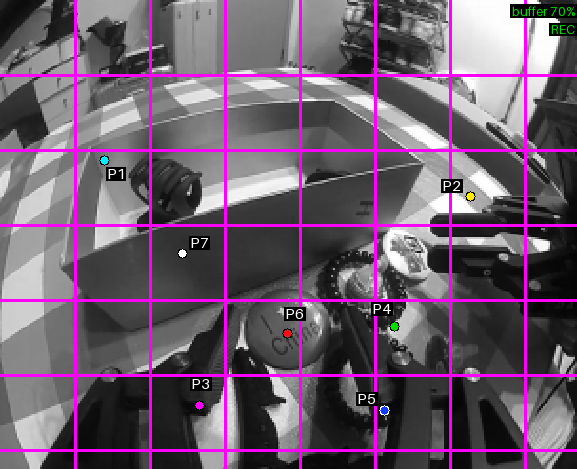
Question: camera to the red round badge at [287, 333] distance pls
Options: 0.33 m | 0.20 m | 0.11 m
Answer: 0.11 m

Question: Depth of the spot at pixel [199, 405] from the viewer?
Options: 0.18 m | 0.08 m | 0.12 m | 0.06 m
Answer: 0.06 m

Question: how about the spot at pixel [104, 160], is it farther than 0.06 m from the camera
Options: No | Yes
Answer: Yes

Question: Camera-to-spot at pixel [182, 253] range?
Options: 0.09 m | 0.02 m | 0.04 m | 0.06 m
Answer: 0.09 m

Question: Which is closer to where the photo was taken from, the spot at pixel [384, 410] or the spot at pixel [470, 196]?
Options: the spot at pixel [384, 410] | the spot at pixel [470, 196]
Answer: the spot at pixel [384, 410]

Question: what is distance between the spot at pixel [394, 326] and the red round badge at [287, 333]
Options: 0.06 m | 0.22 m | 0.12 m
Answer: 0.06 m

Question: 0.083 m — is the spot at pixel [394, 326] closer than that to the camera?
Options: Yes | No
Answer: No

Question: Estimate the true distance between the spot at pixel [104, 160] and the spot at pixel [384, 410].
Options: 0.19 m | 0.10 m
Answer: 0.19 m

